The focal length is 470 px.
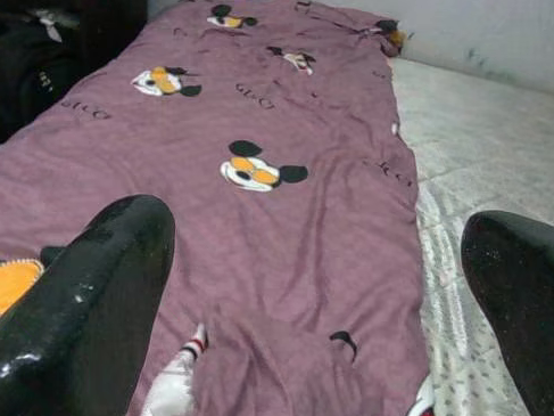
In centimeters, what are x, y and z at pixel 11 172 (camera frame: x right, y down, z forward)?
(-34.1, -4.6, 60.7)

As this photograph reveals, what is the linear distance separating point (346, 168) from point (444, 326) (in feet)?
0.97

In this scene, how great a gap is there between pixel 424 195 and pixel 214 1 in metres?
0.79

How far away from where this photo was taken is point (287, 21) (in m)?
1.19

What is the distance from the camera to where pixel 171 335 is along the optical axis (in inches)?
17.41

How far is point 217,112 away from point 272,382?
0.56m

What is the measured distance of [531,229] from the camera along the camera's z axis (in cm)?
8.2

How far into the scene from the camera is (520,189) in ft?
2.71

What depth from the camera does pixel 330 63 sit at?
1.08 m

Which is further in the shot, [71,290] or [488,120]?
[488,120]

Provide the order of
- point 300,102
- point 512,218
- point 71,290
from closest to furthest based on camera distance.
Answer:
1. point 71,290
2. point 512,218
3. point 300,102

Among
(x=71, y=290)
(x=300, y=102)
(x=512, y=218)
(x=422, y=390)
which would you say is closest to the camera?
(x=71, y=290)

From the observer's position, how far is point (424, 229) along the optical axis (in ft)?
2.24

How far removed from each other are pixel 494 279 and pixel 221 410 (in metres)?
0.28

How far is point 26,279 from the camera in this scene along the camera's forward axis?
1.537 feet

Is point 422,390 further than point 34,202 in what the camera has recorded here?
No

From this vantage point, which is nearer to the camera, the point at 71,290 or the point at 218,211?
the point at 71,290

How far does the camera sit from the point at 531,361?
0.08m

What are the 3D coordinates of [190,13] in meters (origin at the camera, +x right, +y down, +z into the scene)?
(-0.217, -0.489, 1.155)

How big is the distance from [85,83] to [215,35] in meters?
0.35

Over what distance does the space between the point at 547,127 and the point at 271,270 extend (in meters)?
0.91

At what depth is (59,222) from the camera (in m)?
0.55

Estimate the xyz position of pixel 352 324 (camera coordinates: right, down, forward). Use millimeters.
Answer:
(79, 121, 487)
